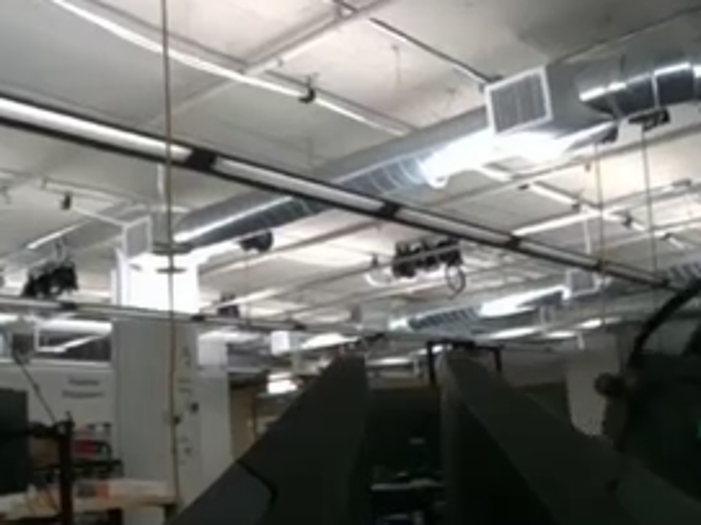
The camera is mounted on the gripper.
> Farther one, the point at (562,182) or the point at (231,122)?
The point at (562,182).
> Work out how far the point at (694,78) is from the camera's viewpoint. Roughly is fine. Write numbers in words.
Three hundred sixty-five centimetres.
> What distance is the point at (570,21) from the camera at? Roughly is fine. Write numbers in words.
Three hundred sixty-eight centimetres.
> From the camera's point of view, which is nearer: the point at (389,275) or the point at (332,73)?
The point at (332,73).
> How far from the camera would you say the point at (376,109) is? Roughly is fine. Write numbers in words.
Four hundred twenty-nine centimetres.
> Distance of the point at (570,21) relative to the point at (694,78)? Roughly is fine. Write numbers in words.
Fifty-nine centimetres.
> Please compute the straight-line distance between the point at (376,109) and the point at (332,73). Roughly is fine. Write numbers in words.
Forty-four centimetres.
